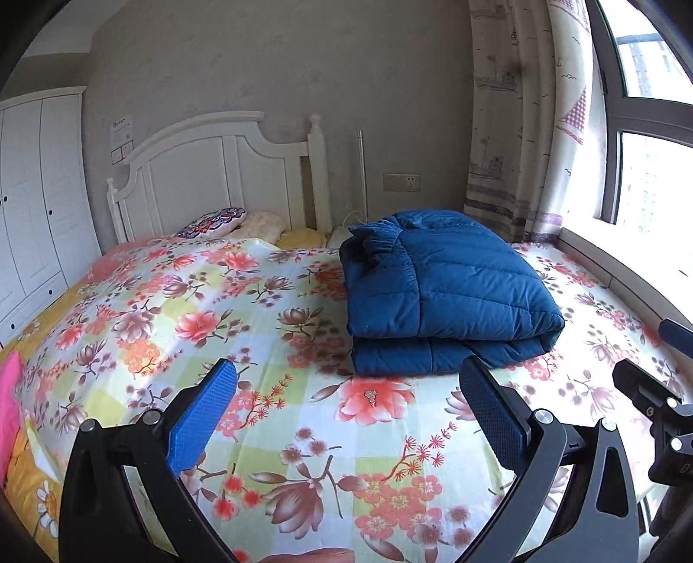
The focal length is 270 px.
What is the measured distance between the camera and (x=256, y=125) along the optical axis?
105.8 cm

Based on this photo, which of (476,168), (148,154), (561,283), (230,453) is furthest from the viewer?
(148,154)

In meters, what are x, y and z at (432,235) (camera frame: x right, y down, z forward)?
(0.112, -0.067, 0.338)

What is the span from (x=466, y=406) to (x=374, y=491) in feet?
0.404

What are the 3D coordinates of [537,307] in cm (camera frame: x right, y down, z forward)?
(20.5, 2.3, 23.5)

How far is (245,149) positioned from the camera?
1.109 m

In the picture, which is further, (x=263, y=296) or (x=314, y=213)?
(x=314, y=213)

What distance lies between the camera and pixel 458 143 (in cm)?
106.5

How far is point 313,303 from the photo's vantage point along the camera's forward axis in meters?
0.413

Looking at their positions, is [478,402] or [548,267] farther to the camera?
[548,267]

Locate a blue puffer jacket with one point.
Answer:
(442,295)

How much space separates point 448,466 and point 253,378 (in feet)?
0.734

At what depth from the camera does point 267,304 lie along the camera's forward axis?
1.376ft

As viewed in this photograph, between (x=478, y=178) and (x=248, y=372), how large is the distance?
1011 millimetres

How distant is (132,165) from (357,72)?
55.86 inches

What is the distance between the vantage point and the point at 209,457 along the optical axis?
7.41 inches

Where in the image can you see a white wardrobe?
(35, 195)

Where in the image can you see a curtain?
(520, 130)

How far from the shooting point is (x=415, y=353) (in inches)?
10.19

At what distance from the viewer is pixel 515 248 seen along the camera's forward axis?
0.566 meters

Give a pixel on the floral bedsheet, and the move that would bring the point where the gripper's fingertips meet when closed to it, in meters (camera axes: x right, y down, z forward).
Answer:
(243,329), offset (-0.151, 0.028, 0.233)

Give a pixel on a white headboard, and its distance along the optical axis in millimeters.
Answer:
[217, 173], 1170 millimeters
